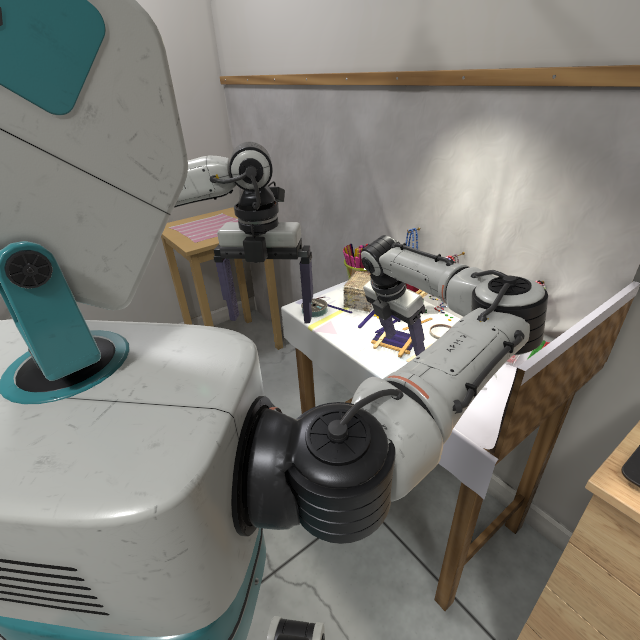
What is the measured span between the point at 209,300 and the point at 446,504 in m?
1.761

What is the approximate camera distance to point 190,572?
10.87 inches

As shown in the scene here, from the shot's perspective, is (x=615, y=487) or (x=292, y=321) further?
(x=292, y=321)

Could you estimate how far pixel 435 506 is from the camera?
4.890ft

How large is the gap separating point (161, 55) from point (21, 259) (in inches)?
6.76

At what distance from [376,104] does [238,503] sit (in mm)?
1312

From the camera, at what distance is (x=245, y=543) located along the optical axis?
1.120 feet

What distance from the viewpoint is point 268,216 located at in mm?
612

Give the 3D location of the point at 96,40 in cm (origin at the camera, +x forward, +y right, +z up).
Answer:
(25.7, -14.3, 17.9)

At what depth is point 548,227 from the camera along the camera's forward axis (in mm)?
993

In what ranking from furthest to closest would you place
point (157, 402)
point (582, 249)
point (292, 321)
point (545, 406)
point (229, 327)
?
point (229, 327) > point (292, 321) > point (582, 249) > point (545, 406) > point (157, 402)

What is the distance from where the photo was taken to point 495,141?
1.026m

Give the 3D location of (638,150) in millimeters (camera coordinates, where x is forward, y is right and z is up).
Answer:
(803, 637, 339)

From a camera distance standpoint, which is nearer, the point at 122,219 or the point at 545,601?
the point at 122,219

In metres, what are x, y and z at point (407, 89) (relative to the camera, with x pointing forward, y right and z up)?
(1.179, 0.257, 0.677)

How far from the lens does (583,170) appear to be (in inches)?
35.12

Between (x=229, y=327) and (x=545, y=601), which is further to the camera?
(x=229, y=327)

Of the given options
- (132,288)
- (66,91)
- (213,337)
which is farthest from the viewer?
(213,337)

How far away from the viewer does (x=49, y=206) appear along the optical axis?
0.273 metres

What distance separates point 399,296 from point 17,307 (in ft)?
2.114

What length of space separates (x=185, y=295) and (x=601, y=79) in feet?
7.050

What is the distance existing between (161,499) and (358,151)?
140.4cm

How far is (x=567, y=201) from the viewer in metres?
0.939
